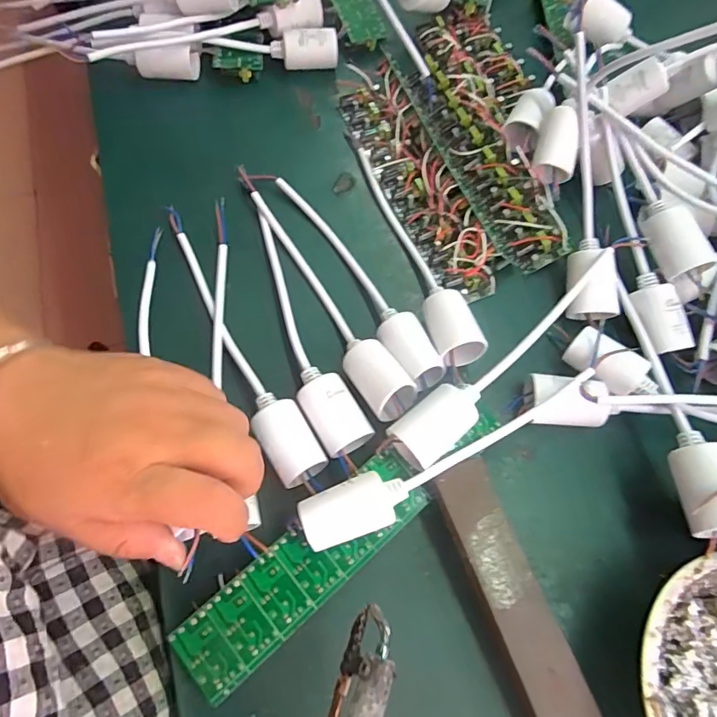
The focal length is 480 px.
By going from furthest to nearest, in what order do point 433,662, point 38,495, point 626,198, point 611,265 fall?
point 626,198
point 611,265
point 433,662
point 38,495

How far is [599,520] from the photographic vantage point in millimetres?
283

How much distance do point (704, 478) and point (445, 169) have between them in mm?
242

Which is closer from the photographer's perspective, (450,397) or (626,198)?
(450,397)

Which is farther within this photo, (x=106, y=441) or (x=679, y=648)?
(x=679, y=648)

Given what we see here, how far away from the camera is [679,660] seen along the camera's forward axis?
0.243 metres

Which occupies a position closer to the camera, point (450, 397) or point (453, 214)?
point (450, 397)

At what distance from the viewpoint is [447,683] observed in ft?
0.828

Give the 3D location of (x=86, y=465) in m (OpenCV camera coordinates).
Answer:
(-0.108, 0.042, 0.188)

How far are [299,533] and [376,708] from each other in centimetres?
9.3

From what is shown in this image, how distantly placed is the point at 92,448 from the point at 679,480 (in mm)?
280

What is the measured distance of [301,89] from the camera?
397 millimetres

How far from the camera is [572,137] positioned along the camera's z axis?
1.048 ft

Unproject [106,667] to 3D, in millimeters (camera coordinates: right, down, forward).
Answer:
(-120, 147, 226)

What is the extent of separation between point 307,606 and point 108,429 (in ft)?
0.433

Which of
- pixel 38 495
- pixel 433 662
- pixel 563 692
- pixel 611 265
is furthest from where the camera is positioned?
pixel 611 265

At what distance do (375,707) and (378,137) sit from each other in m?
0.355

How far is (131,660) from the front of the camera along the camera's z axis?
23.4 cm

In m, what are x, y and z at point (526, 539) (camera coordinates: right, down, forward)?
(0.097, 0.104, 0.273)

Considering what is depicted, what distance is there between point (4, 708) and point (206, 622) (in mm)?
88

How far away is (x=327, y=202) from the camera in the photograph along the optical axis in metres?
0.354

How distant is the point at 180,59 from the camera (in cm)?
37.1

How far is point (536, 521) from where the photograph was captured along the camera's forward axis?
0.914 ft
